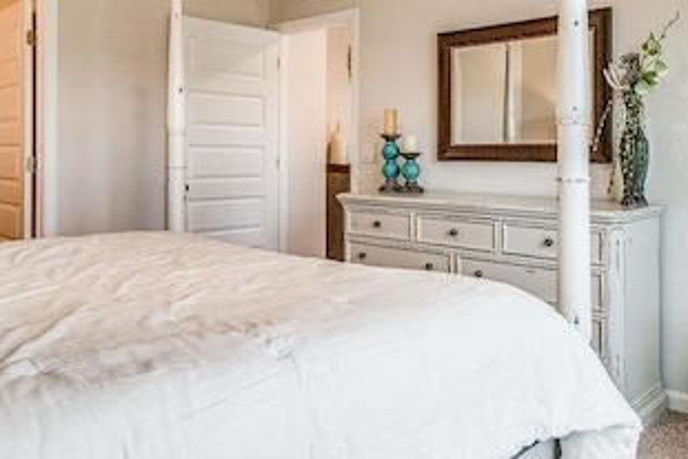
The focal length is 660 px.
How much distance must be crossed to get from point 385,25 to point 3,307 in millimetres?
3047

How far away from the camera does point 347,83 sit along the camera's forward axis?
18.1ft

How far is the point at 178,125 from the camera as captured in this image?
12.2 ft

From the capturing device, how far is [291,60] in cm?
503

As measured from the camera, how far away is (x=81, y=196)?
4.27 meters

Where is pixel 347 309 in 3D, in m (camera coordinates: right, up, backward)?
(0.01, -0.18, -1.54)

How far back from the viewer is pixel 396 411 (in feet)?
4.39

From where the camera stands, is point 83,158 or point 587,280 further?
point 83,158

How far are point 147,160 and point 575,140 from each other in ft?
11.0

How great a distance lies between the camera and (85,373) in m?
1.15

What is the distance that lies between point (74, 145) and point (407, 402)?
3.46 metres

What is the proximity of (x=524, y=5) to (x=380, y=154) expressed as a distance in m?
1.36

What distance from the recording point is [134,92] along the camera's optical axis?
174 inches

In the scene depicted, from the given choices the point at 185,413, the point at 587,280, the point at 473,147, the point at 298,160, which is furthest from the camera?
the point at 298,160

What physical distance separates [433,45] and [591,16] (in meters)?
1.07

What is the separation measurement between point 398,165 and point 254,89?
4.59 feet

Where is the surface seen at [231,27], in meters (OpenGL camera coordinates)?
(-0.76, 1.41, -4.53)

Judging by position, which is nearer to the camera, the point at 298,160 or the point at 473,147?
the point at 473,147

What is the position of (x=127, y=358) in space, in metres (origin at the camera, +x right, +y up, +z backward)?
(-0.37, -0.22, -1.23)

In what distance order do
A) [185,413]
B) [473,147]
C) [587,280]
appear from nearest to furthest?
[185,413], [587,280], [473,147]

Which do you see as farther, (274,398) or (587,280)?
(587,280)

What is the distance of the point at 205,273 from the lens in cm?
203

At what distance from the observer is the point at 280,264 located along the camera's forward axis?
2144 millimetres
